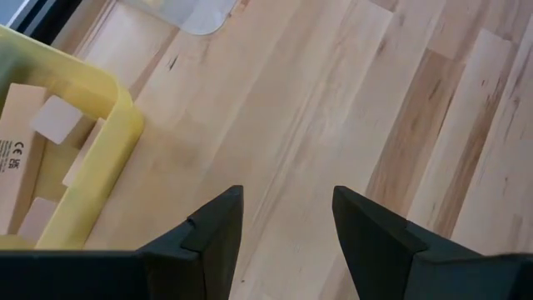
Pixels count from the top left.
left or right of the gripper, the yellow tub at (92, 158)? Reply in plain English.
Measured against the claw, the yellow tub at (92, 158) lies left.
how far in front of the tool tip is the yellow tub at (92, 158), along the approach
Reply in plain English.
The axial distance from the jaws to the yellow tub at (92, 158) is 7 centimeters.
